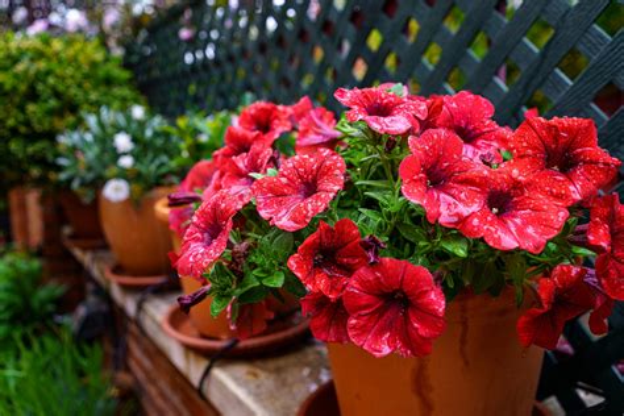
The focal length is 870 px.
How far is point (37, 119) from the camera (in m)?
2.009
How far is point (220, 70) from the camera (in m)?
1.891
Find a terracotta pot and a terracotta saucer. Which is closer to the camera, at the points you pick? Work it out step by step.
Terracotta pot: at (137, 234), depth ≈ 161.3 cm
Terracotta saucer: at (242, 348), depth ≈ 125.5 cm
Comparison: 125.5 < 161.3
Closer: terracotta saucer
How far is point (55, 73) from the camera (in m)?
2.070
